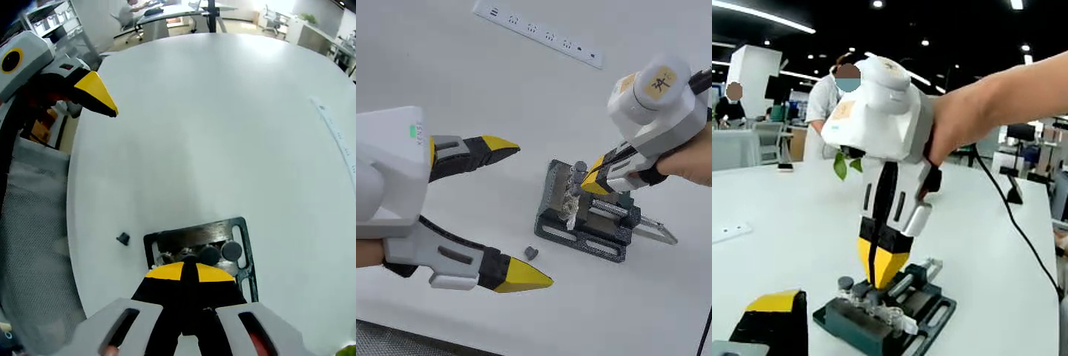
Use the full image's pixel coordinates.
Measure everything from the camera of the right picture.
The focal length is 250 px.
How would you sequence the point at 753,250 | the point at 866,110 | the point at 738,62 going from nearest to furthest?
the point at 866,110, the point at 753,250, the point at 738,62

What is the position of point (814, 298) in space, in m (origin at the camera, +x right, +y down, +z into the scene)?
(-0.112, 0.163, 0.306)

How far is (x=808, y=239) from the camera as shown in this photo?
47.6 centimetres

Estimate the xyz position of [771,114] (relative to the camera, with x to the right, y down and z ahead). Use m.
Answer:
(-1.808, -0.948, 3.332)

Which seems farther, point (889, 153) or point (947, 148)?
point (947, 148)

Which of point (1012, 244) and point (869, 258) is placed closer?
point (869, 258)

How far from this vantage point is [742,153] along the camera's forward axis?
1023 millimetres

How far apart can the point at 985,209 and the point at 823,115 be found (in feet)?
3.852

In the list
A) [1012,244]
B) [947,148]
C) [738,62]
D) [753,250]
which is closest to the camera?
[947,148]

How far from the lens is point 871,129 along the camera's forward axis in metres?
0.177

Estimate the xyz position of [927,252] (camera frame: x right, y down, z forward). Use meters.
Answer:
(0.074, 0.149, 0.478)

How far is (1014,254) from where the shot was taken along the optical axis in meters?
0.485

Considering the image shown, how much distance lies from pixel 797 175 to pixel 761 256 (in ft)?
2.182

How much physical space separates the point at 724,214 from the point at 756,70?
5.350 meters

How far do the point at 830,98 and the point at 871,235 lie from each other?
1462 millimetres

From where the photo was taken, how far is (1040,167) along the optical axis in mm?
4299

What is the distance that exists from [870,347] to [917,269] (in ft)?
0.476

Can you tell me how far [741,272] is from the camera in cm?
32.5

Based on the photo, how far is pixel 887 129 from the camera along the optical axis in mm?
181

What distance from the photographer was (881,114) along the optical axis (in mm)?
177

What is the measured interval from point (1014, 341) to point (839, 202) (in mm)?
609

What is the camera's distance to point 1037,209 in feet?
2.750
